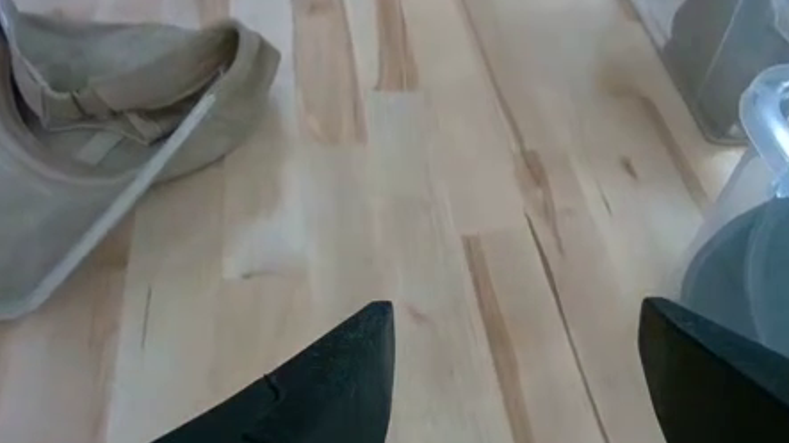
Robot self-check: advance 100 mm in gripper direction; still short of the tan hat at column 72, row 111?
yes

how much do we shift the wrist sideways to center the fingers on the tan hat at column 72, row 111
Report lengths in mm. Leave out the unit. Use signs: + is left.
+238

